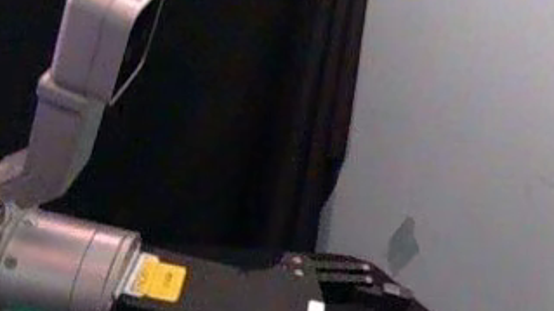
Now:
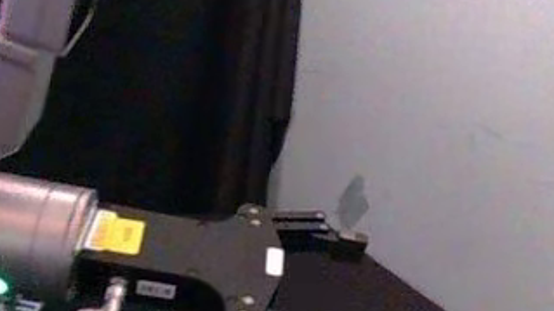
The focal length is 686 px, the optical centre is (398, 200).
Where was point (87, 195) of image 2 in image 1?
[131, 238]
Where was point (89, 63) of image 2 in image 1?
[152, 96]
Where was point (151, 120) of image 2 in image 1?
[209, 154]
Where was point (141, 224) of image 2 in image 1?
[182, 271]
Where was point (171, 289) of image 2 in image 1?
out of view
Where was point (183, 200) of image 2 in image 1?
[235, 234]
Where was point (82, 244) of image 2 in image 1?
[122, 288]
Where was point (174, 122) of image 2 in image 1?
[230, 156]
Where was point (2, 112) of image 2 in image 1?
[50, 156]
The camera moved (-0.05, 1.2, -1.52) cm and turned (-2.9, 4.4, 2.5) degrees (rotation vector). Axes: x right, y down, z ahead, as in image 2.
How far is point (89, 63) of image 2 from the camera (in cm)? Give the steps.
Match in image 1: (152, 96)
Lens distortion: small
With the camera's turn undone = (152, 96) rotated by (2.9, -4.4, -2.5) degrees = (83, 69)
Disparity in x = 83 − 89 = -6 px, too small to triangulate
Estimated depth ≈ 86.8 cm
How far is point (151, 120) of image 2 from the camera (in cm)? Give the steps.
Match in image 1: (209, 154)
Lens distortion: small
With the camera's turn undone = (209, 154) rotated by (2.9, -4.4, -2.5) degrees = (147, 127)
Disparity in y = 127 − 120 = 7 px, too small to triangulate
Estimated depth ≈ 93.0 cm
